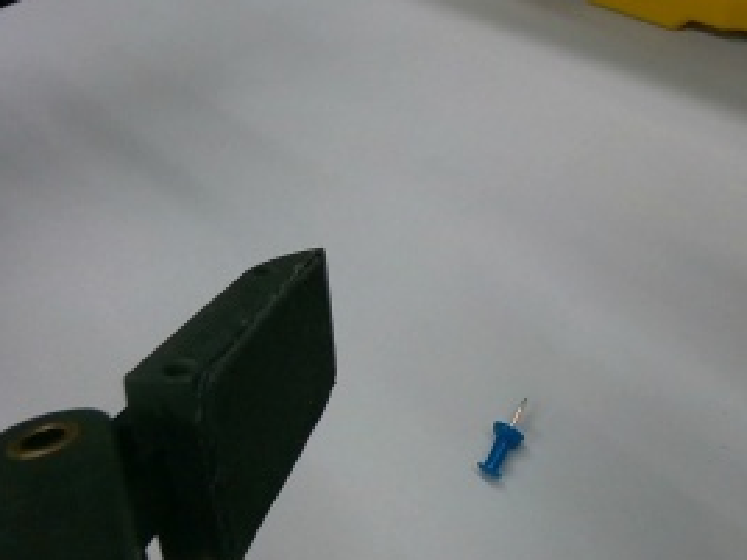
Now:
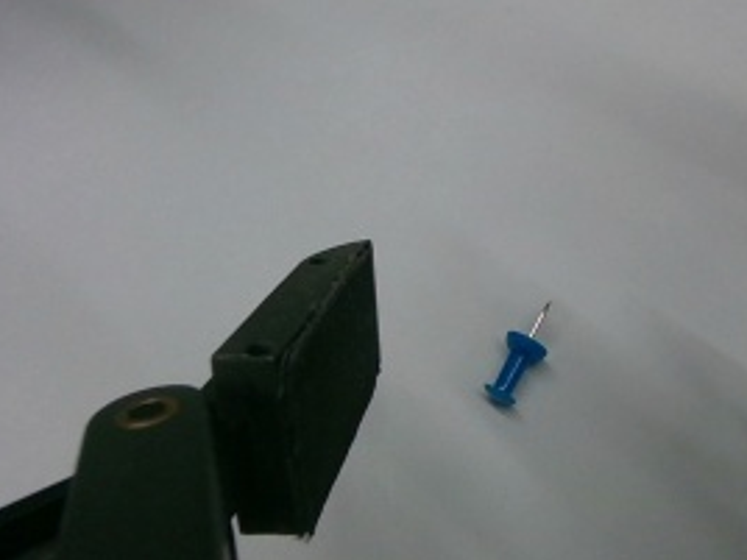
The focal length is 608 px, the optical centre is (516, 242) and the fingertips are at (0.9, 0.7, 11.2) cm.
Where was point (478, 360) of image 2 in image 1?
[472, 443]
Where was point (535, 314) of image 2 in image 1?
[514, 408]
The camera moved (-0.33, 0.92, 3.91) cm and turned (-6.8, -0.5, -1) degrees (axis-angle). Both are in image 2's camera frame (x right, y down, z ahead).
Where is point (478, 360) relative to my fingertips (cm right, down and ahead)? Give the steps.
Match in image 1: (472, 443)
Lens distortion: small
With the camera's turn undone = (472, 443) rotated by (6.8, 0.5, 1) degrees = (476, 365)
Shift in y = 365 - 360 = 5 px, too small to triangulate
Depth by eye ≈ 12.6 cm
Right of the camera = (x - centre x) · depth / focal length = (478 - 516) · 12.6 / 608 = -0.8 cm
Down from the camera = (y - centre y) · depth / focal length = (360 - 242) · 12.6 / 608 = 2.4 cm
From the fingertips = (right, down, depth) - fingertips = (-0.8, 2.4, 12.6) - (0.9, 0.7, 11.2) = (-1.7, 1.7, 1.4) cm
Would closing now pinch that exact spot? no
